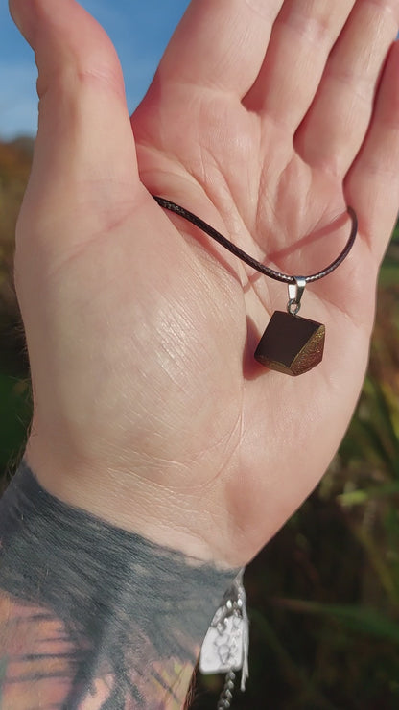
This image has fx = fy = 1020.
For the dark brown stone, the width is 1.9 cm.
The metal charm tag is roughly 1.2 cm across.
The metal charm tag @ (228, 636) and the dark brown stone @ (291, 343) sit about 9.2 cm from each other.
